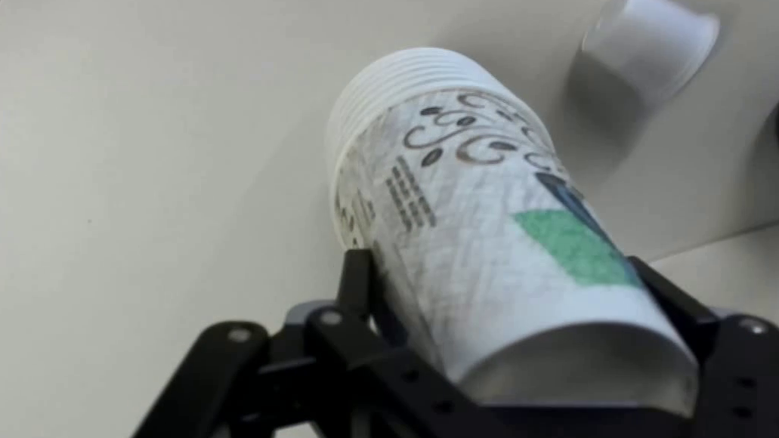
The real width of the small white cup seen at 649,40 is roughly 2.2 in.
